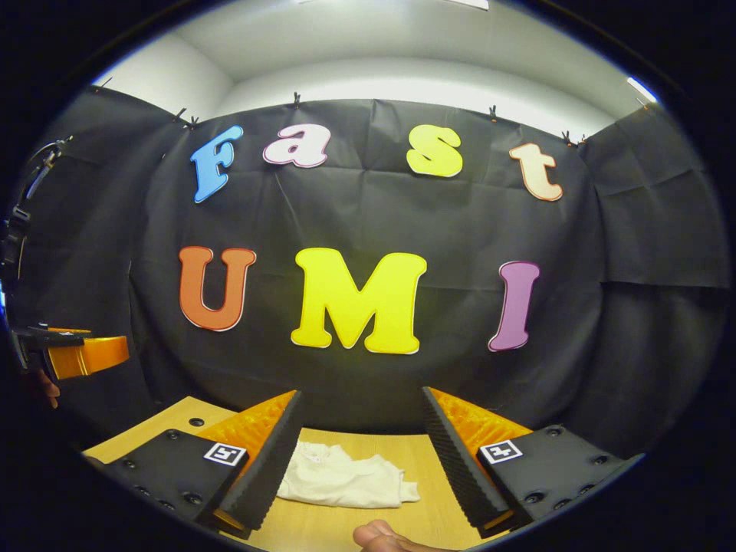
**Camera-wise, the point at 198,430 or the point at 395,106, which is closer?**
The point at 198,430.

**Please report the distance between the lens and the point at 294,152. Give it in cm. No need to be exact.**
73 cm.

**the depth at the point at 218,393 (cm)? No need to be exact.**
66 cm.

**distance the point at 198,430 and the point at 218,393
Give it in cm. No need to be exact.**
19 cm.

